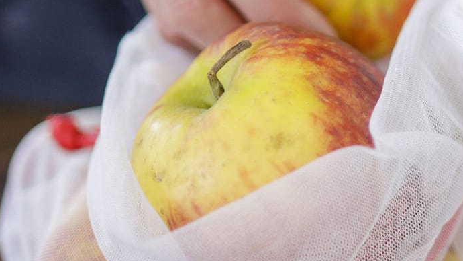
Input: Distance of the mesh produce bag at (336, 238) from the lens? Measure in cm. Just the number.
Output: 38.7
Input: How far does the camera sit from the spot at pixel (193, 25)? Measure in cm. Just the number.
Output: 49.5
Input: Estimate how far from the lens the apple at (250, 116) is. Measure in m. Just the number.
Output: 0.400
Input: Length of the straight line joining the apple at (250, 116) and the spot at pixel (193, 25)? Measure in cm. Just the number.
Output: 10.7
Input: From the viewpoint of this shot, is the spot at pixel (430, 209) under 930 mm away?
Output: yes
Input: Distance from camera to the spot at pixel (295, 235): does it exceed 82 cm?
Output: no
